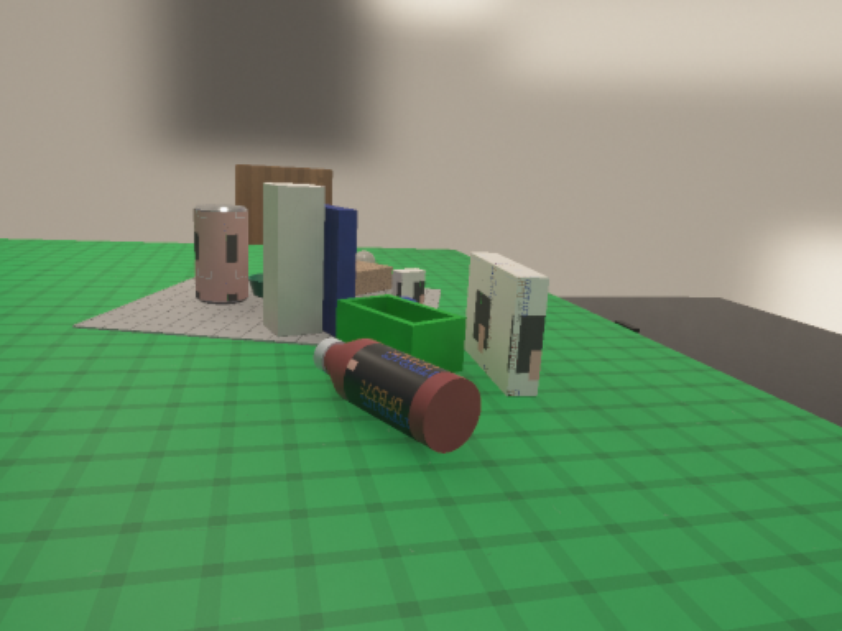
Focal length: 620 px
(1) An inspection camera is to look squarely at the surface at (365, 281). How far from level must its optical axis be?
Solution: roughly 0°
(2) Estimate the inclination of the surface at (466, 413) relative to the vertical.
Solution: roughly 0°
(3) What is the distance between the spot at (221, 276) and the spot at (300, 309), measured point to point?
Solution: roughly 17cm
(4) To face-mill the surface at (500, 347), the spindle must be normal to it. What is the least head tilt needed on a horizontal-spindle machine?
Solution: roughly 0°
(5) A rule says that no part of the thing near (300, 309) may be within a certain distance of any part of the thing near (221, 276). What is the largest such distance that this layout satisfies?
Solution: roughly 11cm
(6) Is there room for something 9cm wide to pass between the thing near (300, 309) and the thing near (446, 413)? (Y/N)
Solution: Y
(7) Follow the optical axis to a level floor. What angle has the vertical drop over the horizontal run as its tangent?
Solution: roughly 13°
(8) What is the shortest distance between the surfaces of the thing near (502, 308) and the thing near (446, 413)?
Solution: roughly 9cm
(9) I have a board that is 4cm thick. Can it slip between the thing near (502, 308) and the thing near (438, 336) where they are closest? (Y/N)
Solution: N
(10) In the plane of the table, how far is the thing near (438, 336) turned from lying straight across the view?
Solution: roughly 49°
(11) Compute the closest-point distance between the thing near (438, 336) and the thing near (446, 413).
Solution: roughly 3cm
